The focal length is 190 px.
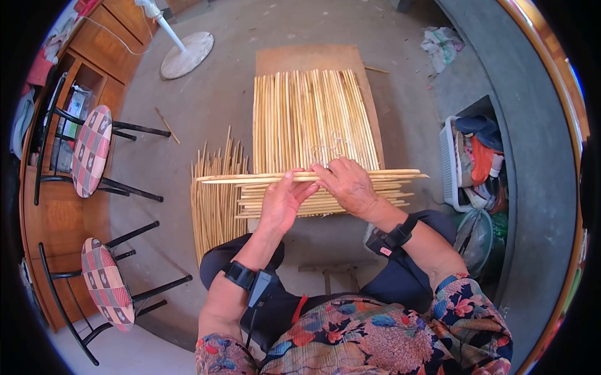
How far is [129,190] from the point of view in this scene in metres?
0.623

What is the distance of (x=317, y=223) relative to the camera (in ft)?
2.488

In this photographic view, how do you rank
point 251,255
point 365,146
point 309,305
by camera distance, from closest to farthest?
1. point 251,255
2. point 309,305
3. point 365,146

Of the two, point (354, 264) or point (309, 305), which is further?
point (354, 264)

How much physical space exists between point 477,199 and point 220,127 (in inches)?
46.41

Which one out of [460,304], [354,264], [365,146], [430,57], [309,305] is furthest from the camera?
[430,57]

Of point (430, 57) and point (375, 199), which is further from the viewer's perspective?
point (430, 57)

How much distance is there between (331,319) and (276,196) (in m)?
0.239

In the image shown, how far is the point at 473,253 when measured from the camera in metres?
0.507

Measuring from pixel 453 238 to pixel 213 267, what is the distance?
490mm

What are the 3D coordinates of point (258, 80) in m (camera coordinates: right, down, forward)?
(-0.148, -0.372, 0.593)

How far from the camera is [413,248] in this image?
299mm

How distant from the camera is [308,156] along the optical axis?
0.576 m

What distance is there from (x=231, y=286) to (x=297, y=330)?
13.1 cm

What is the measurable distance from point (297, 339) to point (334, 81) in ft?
2.312

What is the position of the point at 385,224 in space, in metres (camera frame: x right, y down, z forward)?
(0.155, 0.071, 0.324)

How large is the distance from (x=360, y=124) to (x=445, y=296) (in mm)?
534

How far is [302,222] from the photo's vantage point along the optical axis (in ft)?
2.522

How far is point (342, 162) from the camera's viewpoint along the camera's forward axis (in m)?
0.337

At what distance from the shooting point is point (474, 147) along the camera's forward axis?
56.6 centimetres

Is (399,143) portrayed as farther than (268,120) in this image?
Yes

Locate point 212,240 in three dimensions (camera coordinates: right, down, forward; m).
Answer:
(-0.388, 0.239, 0.755)

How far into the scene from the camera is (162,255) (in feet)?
2.635
